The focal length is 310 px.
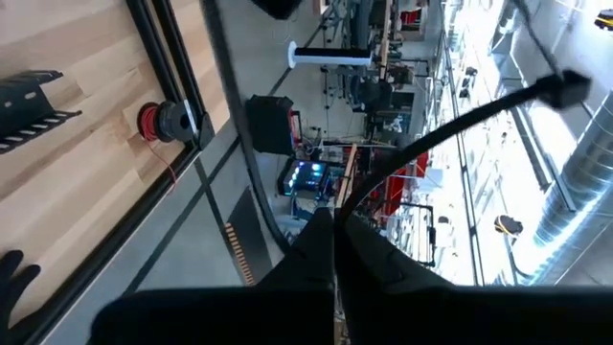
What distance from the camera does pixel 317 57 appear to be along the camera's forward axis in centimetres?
345.4

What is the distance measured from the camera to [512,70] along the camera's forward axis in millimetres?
4554

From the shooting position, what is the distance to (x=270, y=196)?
3476 mm

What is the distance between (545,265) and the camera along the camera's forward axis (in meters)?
2.888

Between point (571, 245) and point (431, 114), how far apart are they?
2.863m

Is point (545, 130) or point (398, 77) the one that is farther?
point (398, 77)

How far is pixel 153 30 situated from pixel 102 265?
36.9 cm

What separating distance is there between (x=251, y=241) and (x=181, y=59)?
2.698m

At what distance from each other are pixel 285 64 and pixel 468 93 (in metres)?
3.254

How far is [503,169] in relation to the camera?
158.95 inches

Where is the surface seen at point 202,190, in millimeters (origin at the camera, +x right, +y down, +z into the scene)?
(-721, 141, 2160)

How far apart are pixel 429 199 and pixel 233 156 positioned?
123.52 inches

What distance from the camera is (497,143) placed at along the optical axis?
4257 millimetres

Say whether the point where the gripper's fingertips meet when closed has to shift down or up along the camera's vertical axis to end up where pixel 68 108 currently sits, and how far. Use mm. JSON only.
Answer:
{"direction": "up", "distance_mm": 97}

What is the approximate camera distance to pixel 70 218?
408mm

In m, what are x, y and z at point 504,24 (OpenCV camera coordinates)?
(3.015, -2.207, 4.640)

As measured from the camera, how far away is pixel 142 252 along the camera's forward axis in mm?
1671

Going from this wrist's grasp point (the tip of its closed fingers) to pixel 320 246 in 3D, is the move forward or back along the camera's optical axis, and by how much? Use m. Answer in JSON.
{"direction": "back", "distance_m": 0.035}

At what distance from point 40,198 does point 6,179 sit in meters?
0.043

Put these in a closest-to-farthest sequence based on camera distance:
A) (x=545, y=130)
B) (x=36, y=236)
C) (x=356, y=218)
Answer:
1. (x=356, y=218)
2. (x=36, y=236)
3. (x=545, y=130)

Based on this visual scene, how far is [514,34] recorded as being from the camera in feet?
15.184

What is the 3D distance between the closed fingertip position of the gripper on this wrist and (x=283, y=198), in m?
3.806

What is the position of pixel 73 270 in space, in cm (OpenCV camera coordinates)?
(-31.8, 13.8, 41.9)

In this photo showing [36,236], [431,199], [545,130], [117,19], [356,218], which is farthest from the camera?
[431,199]

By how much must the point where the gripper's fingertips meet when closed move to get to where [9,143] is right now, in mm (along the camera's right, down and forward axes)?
(-316, -46, 207)

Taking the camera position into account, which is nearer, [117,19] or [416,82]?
[117,19]

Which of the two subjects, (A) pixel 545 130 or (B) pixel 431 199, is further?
(B) pixel 431 199
